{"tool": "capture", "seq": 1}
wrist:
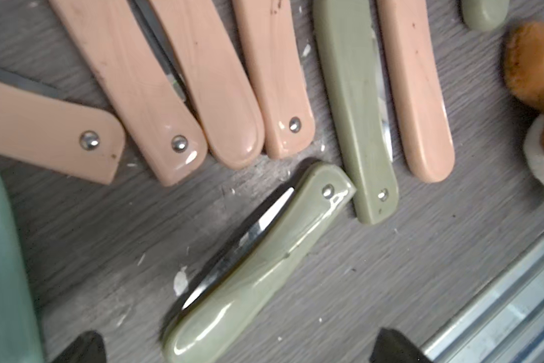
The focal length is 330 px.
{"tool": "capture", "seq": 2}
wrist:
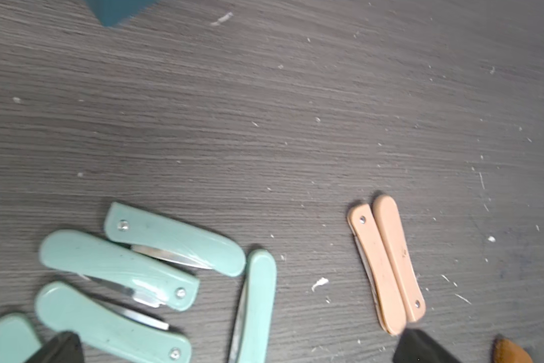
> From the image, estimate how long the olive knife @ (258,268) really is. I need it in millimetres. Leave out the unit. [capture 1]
97
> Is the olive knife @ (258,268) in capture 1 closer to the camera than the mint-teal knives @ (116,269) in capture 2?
Yes
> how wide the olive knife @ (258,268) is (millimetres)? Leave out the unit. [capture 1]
28
